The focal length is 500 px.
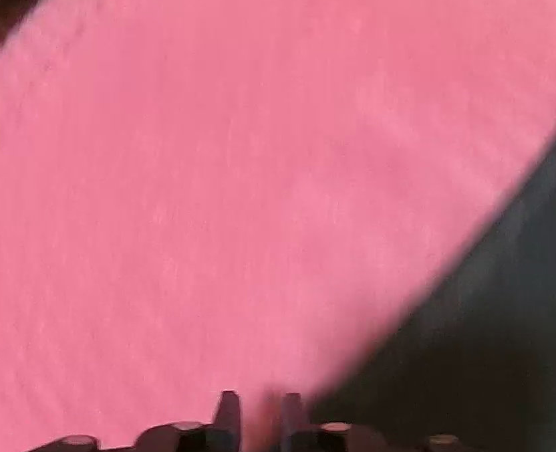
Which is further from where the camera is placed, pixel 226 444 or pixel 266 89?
pixel 266 89

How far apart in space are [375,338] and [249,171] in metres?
0.09

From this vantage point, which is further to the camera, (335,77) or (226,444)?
(335,77)

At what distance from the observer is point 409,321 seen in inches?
6.63

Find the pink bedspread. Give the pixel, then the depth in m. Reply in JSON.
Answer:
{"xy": [237, 124], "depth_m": 0.217}

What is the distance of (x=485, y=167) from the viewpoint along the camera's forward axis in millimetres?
180

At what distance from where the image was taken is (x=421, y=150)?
19.0 centimetres

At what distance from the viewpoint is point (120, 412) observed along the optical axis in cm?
18.7

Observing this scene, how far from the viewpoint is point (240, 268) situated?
7.62 inches

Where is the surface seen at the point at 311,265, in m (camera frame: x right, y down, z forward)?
(0.013, 0.015, 0.186)

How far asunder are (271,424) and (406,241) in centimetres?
8.3

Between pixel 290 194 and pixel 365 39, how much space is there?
83 mm

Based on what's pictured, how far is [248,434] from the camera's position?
0.17 meters

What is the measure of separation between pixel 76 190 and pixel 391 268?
0.15m

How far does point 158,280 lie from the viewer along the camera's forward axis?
0.20 meters

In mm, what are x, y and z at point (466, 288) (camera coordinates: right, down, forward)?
(67, 21, 166)

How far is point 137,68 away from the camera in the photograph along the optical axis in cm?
24.7

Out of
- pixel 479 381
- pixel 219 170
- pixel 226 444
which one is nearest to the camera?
pixel 226 444
